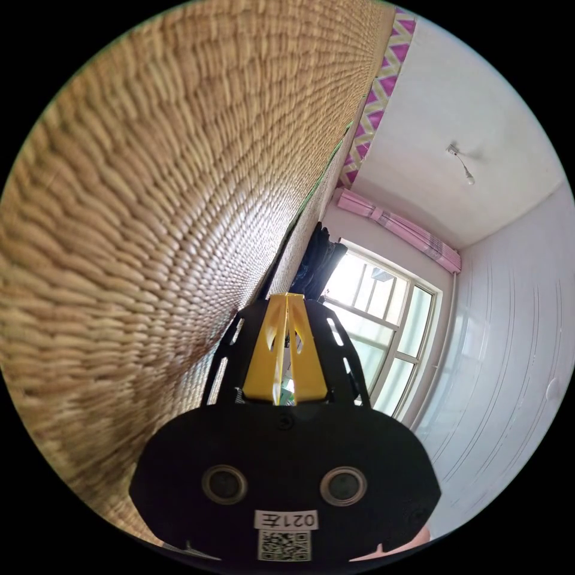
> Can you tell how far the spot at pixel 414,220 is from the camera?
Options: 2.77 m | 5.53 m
2.77 m
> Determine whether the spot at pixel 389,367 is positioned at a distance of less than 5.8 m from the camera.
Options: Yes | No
Yes
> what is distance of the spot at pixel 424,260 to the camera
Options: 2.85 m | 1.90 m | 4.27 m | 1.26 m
2.85 m
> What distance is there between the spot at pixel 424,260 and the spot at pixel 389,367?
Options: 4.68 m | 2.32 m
2.32 m
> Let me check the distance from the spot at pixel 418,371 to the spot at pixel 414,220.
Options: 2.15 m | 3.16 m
3.16 m
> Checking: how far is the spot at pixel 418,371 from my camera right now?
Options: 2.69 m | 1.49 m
2.69 m
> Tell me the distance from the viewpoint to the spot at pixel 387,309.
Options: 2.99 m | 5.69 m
2.99 m
